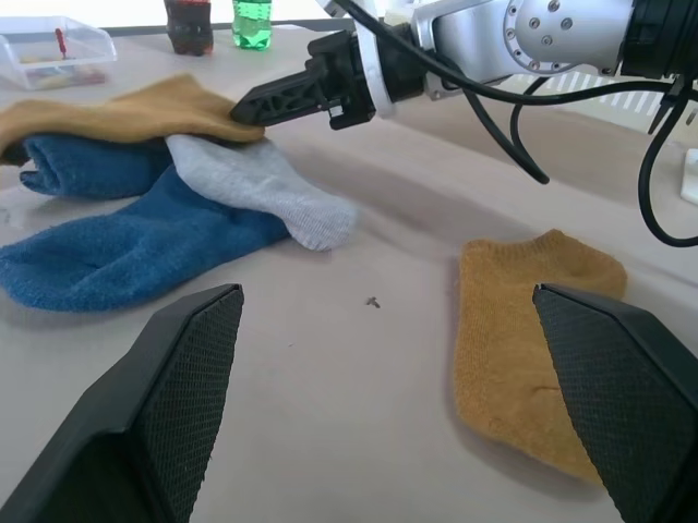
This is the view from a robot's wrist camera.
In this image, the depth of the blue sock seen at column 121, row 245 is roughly 0.217 m.
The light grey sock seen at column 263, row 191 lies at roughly 0.253 m from the camera.
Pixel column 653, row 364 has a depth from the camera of 0.064 m.
